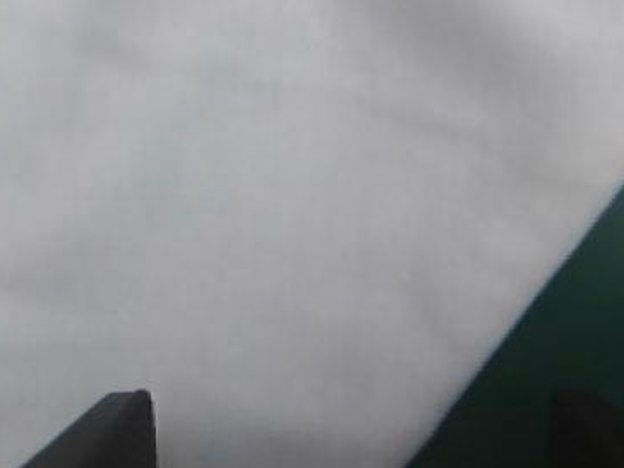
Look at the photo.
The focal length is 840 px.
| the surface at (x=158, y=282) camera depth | 143 mm |
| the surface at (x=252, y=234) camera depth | 139 mm |
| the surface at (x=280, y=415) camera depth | 143 mm |
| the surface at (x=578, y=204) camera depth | 130 mm |
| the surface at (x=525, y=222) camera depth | 132 mm |
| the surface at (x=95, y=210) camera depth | 143 mm |
